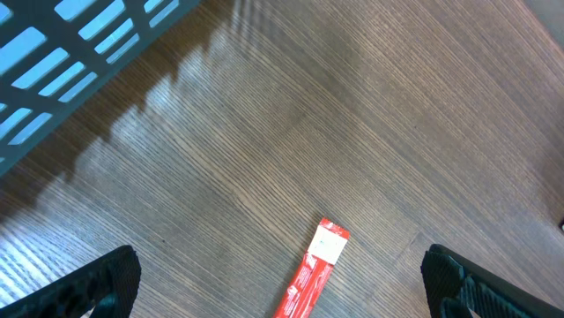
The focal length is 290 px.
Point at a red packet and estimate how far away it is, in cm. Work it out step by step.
Position in the image: (330, 239)
Edge pixels: (298, 267), (326, 281)
Apparent size = √((326 − 298)² + (281 − 267)²) = 31 px
Real size ≈ 2.9 cm
Distance from the camera = focal length × real size ÷ apparent size = 290 × 2.9 ÷ 31 = 27.1 cm
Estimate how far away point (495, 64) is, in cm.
31.6
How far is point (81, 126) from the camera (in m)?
0.224
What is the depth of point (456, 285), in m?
0.078
